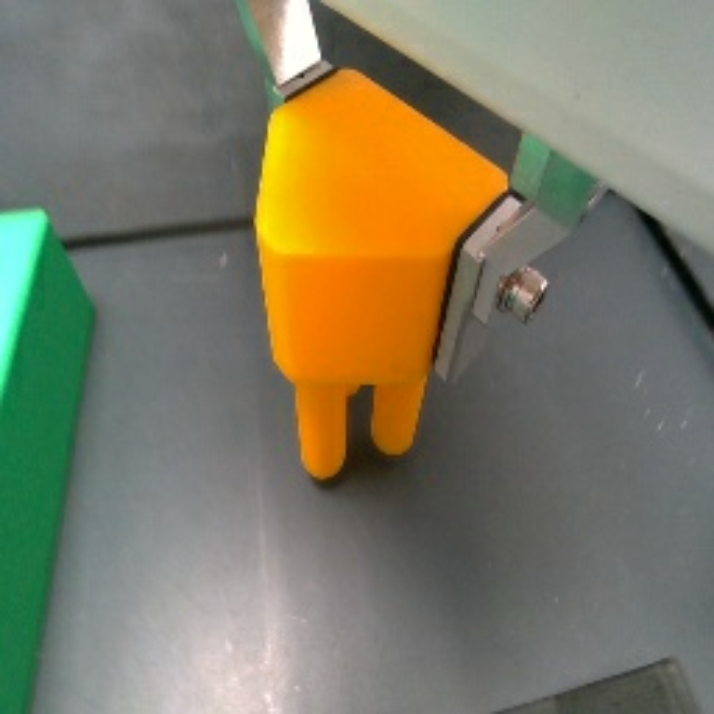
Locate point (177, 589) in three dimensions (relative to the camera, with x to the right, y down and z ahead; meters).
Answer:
(-0.069, 0.069, 0.174)

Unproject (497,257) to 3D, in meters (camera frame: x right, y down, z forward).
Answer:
(0.035, -0.018, 0.102)

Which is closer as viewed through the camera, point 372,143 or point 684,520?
point 372,143

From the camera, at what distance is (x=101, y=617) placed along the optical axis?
16.9 cm

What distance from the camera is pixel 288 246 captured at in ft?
0.343

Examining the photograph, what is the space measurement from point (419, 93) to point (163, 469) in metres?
0.212

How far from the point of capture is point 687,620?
17.2 cm

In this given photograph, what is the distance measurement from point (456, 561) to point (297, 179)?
0.132 meters

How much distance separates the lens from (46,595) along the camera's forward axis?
171 millimetres

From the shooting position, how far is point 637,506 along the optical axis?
193 millimetres

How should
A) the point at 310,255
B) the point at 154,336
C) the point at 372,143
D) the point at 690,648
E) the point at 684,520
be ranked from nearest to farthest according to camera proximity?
the point at 310,255 → the point at 372,143 → the point at 690,648 → the point at 684,520 → the point at 154,336

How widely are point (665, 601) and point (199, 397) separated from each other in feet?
0.700

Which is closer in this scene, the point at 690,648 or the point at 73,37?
the point at 690,648

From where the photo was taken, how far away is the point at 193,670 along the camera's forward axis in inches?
6.35

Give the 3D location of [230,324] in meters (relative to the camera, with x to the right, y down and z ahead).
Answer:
(-0.064, -0.014, 0.235)

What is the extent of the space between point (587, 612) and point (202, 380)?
0.615ft

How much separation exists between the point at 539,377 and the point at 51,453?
8.99 inches

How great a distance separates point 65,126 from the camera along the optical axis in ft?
0.798

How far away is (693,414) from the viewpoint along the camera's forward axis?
0.215m

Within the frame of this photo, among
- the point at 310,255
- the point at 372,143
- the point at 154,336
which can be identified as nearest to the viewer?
the point at 310,255

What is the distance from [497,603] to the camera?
0.570ft

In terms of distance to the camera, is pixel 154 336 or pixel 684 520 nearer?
pixel 684 520

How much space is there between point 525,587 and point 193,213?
227 mm
